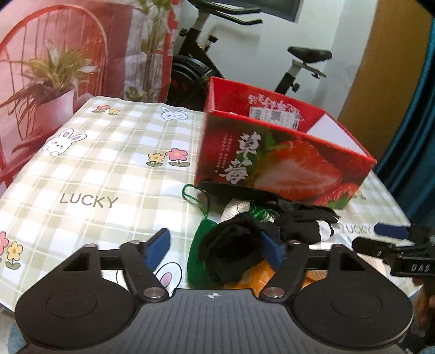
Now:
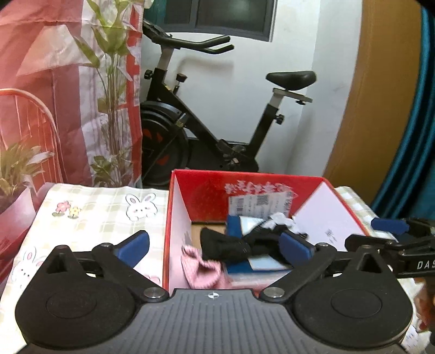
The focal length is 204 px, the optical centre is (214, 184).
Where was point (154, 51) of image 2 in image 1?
[190, 14]
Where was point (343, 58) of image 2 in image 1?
[357, 44]
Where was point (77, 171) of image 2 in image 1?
[114, 94]
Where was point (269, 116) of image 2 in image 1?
[286, 83]
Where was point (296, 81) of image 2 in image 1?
[313, 56]
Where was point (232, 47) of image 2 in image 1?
[260, 21]
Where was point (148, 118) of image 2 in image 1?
[177, 70]
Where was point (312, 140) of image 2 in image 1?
hidden
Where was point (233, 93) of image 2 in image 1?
[256, 61]
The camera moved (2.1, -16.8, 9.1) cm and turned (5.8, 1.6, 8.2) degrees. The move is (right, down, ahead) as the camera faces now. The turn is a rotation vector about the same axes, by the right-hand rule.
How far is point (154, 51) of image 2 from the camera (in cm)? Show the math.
Match in image 1: (190, 14)
Lens distortion: too large to triangulate
Depth by eye ~ 90.1 cm
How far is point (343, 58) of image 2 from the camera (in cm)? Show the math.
Match in image 1: (357, 44)
Lens distortion: too large to triangulate
Depth by eye ~ 64.2 cm
